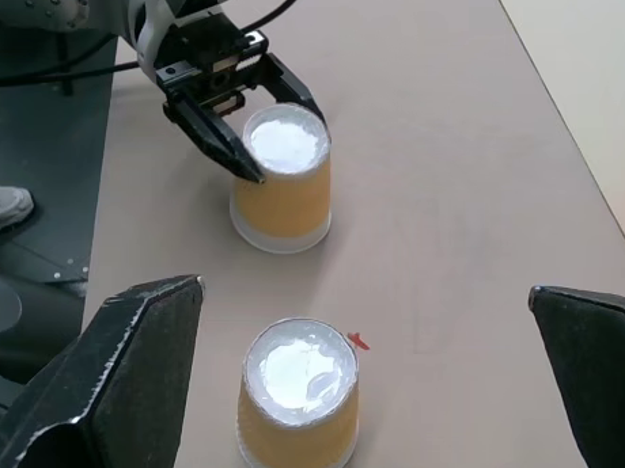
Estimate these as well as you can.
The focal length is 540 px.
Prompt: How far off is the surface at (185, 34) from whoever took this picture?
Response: 326mm.

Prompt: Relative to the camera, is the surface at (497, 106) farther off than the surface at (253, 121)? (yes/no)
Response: Yes.

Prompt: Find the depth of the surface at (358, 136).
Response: 448mm.

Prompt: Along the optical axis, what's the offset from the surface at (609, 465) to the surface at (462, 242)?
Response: 314mm.

